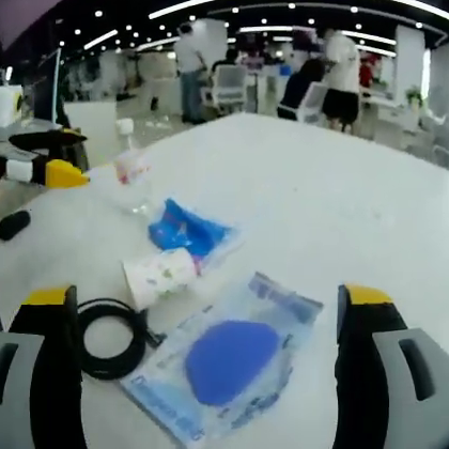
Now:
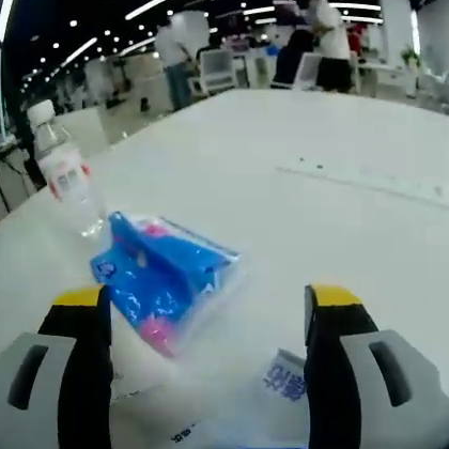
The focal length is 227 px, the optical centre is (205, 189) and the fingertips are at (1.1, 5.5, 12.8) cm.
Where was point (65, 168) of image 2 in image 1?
[137, 166]
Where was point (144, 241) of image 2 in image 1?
[190, 217]
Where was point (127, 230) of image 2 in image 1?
[178, 210]
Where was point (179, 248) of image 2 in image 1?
[208, 223]
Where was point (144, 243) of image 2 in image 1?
[189, 218]
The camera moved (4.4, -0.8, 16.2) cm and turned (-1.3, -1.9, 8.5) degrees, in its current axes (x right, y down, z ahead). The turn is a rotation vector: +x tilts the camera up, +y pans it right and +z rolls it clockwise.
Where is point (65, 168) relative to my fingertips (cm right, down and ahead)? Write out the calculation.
Match in image 1: (137, 166)
Lens distortion: too large to triangulate
Estimated depth ~ 21.7 cm
Right of the camera ~ -15.5 cm
Down from the camera ~ -2.3 cm
Offset = (right, down, depth) - fingertips = (-15.5, -2.3, 21.7) - (1.1, 5.5, 12.8) = (-16.6, -7.8, 8.9) cm
Would the fingertips close on that exact spot? no
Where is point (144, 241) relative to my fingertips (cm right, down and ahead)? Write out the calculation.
Match in image 1: (190, 217)
Lens distortion: small
Corrected for the turn = (190, 217) rotated by (1.3, 1.9, -8.5) degrees = (201, 213)
Parallax in x = 201 - 144 = 57 px
Pixels from centre = 201 - 205 = -4 px
Depth = (focal length * move right - pixels from centre * move ahead) / parallax = (227 * 4.4 - (-4) * 16.2) / 57 = (998.8 - (-64.8)) / 57 = 1063.6 / 57 = 18.7 cm
Right of the camera ~ -5.2 cm
Down from the camera ~ 4.4 cm
Offset = (right, down, depth) - fingertips = (-5.2, 4.4, 18.7) - (1.1, 5.5, 12.8) = (-6.3, -1.1, 5.9) cm
Would the fingertips close on that exact spot? no
